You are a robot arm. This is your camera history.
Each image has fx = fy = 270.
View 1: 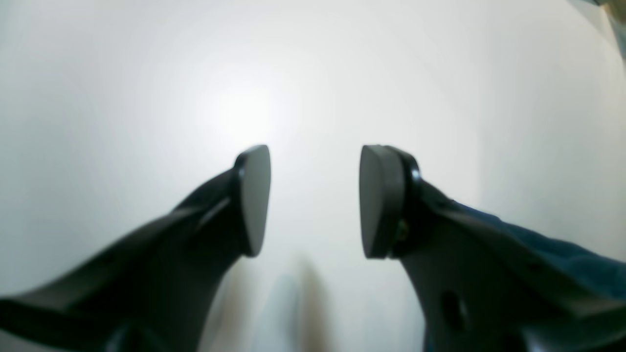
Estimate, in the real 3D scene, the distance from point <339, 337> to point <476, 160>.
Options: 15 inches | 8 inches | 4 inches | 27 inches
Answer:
8 inches
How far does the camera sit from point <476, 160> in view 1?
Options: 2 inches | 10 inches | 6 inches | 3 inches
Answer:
10 inches
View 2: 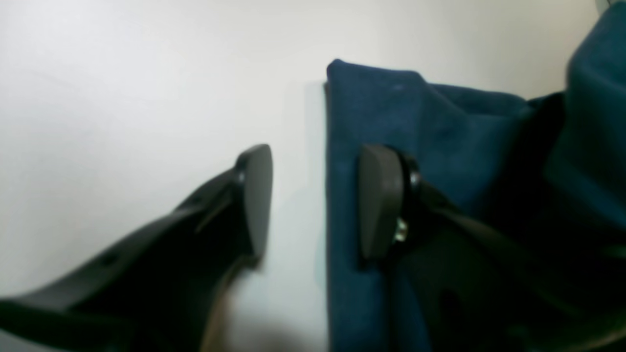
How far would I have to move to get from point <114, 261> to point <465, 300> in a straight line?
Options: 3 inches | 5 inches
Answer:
3 inches
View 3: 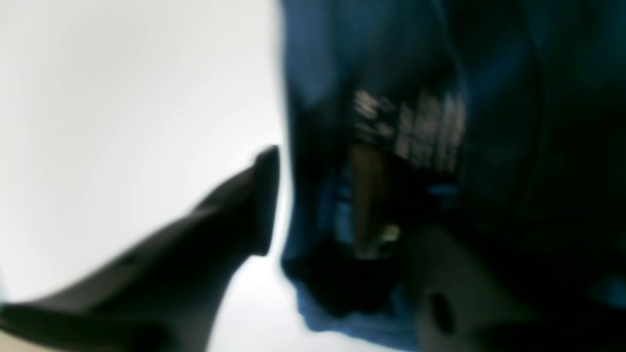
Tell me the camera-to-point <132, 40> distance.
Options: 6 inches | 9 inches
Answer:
6 inches
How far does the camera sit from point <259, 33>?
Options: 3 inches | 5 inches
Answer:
5 inches
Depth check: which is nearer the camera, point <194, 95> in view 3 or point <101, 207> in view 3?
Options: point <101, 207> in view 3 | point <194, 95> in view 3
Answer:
point <194, 95> in view 3
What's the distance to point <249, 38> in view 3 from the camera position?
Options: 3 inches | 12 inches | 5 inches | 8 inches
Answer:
5 inches
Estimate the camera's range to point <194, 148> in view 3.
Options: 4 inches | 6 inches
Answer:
6 inches
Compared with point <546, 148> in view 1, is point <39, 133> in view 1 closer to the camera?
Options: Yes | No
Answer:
Yes
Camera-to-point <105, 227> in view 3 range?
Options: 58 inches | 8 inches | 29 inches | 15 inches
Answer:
8 inches
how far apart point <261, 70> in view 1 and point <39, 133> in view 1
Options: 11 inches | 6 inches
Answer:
6 inches
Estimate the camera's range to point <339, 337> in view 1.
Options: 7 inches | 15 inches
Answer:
7 inches
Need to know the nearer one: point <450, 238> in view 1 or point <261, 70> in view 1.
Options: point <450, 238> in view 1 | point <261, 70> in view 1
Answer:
point <450, 238> in view 1
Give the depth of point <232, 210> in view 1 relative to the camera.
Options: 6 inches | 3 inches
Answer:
3 inches
